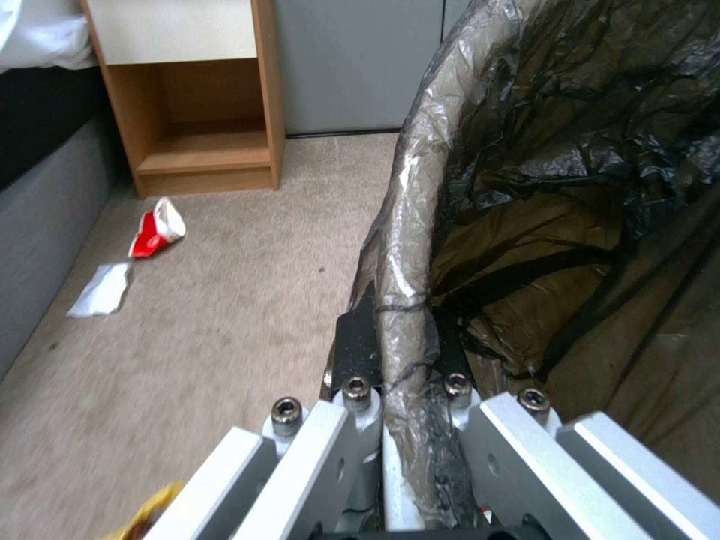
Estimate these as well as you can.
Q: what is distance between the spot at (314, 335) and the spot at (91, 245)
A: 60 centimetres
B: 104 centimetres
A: A
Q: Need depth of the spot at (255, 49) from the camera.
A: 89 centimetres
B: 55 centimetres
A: A
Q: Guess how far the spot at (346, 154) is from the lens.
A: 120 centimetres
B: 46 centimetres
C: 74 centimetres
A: A
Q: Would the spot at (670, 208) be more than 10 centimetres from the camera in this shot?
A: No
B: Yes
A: B
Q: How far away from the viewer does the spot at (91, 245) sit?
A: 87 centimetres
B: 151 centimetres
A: A
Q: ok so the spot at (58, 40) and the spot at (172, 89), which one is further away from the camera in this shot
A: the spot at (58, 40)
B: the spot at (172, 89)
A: B
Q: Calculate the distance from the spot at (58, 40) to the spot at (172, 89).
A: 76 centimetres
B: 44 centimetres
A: B
